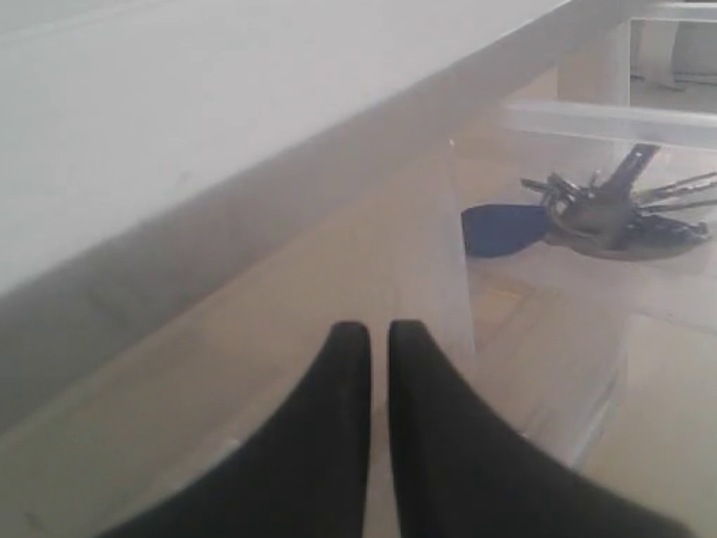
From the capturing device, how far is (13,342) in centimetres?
8.5

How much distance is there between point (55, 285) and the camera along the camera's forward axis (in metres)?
0.087

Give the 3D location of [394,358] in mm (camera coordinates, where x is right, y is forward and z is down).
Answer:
(5, 97, 12)

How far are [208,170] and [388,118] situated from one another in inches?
1.63

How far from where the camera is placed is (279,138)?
11.8 centimetres

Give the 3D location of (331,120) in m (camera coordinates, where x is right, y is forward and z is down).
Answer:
(-0.005, 0.123, -0.027)

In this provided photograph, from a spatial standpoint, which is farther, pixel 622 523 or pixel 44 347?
pixel 44 347

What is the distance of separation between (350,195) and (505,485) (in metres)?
0.073

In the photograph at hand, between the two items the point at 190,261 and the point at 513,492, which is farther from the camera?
the point at 190,261

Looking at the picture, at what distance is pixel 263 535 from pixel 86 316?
46mm

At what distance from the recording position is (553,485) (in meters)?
0.064

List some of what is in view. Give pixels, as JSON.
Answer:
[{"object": "keys", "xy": [608, 205]}]

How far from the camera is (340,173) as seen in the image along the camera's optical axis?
12.5cm

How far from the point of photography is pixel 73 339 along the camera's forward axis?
3.53 inches

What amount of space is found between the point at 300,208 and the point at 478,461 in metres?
0.059

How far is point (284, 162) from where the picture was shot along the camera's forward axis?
0.372 feet

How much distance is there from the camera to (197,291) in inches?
4.02

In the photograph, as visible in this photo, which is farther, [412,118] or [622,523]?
[412,118]
